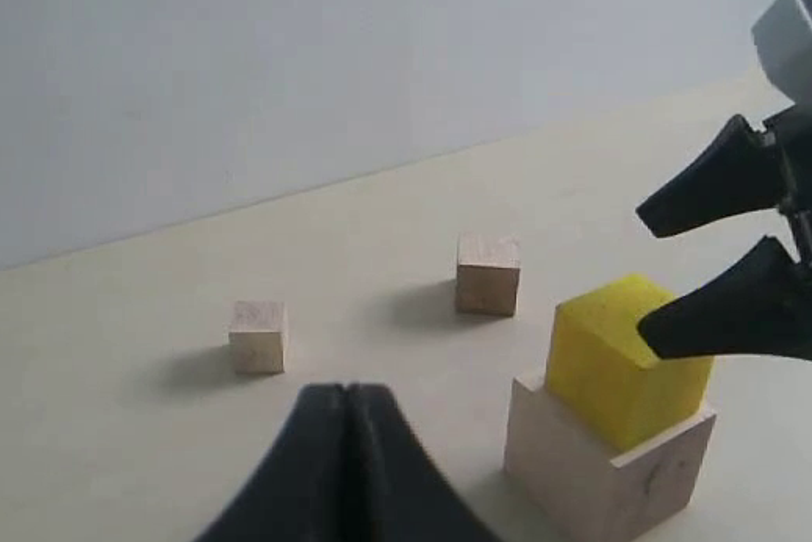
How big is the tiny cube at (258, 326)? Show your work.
Physical size ~ 5.4 cm
Edge pixels: (258, 301), (258, 373)
Size in the image = 373 - 301 = 72 px
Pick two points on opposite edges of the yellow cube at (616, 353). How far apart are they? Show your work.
Physical size ~ 8.2 cm
Edge pixels: (581, 297), (664, 430)
Size in the image = sqrt((664 - 581)**2 + (430 - 297)**2) = 157 px
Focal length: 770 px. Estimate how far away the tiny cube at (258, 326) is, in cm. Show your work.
Distance from the camera = focal length * physical size / size in the image = 770 * 5.4 / 72 = 57.8 cm
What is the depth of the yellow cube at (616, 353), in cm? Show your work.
Distance from the camera = focal length * physical size / size in the image = 770 * 8.2 / 157 = 40.2 cm
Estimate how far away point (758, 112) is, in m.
0.953
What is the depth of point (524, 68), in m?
0.876
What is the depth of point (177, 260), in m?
0.718
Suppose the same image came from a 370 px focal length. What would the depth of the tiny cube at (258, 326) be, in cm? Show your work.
Distance from the camera = focal length * physical size / size in the image = 370 * 5.4 / 72 = 27.8 cm
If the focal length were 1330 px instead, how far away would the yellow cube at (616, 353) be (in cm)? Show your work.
Distance from the camera = focal length * physical size / size in the image = 1330 * 8.2 / 157 = 69.5 cm
